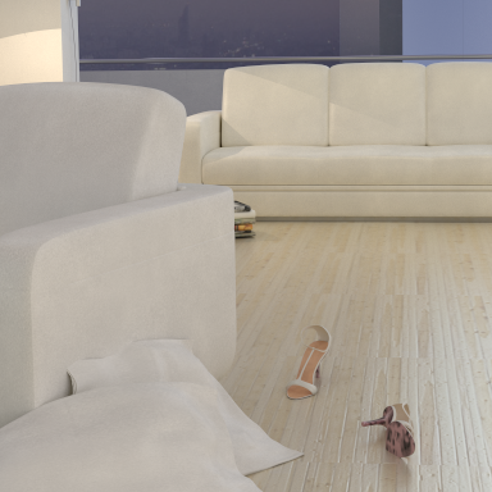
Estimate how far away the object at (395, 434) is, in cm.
270.6
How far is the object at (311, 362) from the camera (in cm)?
317.7
